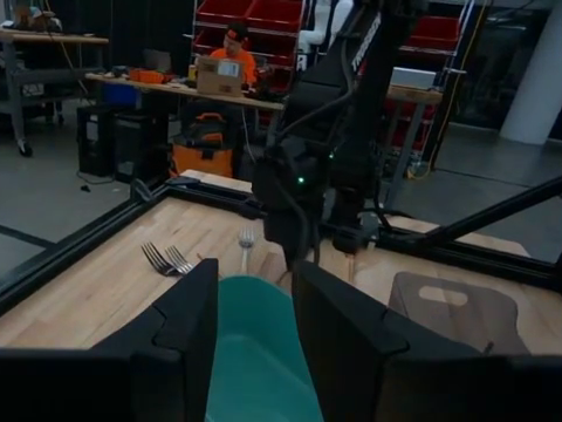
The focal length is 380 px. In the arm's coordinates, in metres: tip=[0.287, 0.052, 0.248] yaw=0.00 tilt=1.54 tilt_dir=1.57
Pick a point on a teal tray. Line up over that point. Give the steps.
Teal tray: at (252, 351)
Spot straight below the gripper: below the image
Gap right in the image ≈ 0.050 m
Gap up in the image ≈ 0.251 m
Image right, in the arm's axes = (cos(yaw), sin(yaw)) = (cos(0.00), sin(0.00)) = (1.000, 0.000)
Image up, in the arm's axes = (-sin(yaw), cos(yaw)) = (0.000, 1.000)
Move = gap right * image right + gap up * image up = 0.050 * (1.000, 0.000) + 0.251 * (0.000, 1.000) = (0.050, 0.251) m
Target = tip + move = (0.287, 0.052) + (0.050, 0.251) = (0.337, 0.303) m
Length of the move = sqrt(0.050^2 + 0.251^2) = 0.256 m
Lined up to begin with (within 0.02 m)? 0.256 >= 0.02, so no
